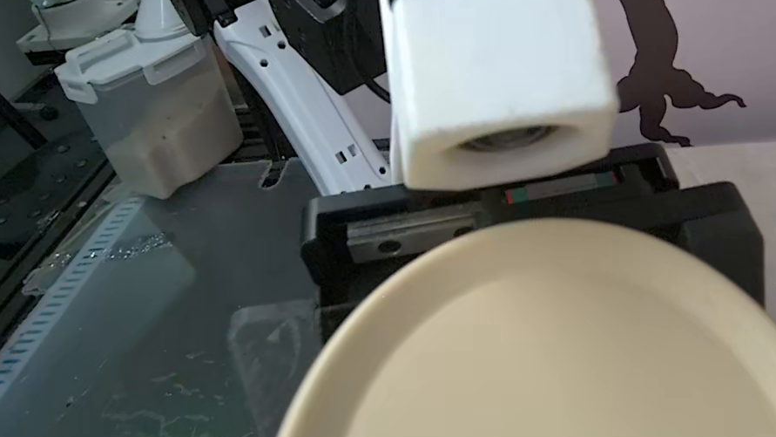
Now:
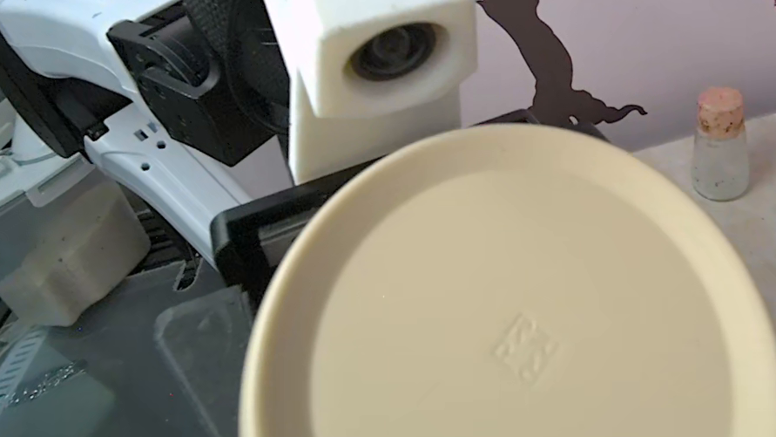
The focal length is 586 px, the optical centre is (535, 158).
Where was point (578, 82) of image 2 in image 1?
[680, 61]
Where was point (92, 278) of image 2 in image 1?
[189, 160]
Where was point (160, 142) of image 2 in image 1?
[280, 42]
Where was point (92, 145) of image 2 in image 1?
[220, 30]
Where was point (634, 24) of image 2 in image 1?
[753, 10]
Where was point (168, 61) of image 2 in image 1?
out of view
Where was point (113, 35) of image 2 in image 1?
out of view
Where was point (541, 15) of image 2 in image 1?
out of view
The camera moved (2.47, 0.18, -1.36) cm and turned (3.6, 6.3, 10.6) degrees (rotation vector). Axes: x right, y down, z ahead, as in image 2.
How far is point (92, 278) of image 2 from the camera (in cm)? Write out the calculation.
Match in image 1: (189, 160)
Lens distortion: small
Corrected for the turn = (189, 160) rotated by (-3.6, -6.3, -10.6) degrees = (104, 273)
Shift in x = 104 − 92 = 12 px
Pixels from centre = 104 − 535 = -431 px
Depth = (focal length × move right − pixels from centre × move ahead) / shift = (586 × 2.47 − (-431) × (-1.36)) / 12 = (1447.42 − 586.16) / 12 = 861.26 / 12 = 71.8 cm
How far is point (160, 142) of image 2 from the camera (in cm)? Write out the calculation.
Match in image 1: (280, 42)
Lens distortion: small, but non-square pixels can throw off triangulation
Depth ≈ 43.7 cm
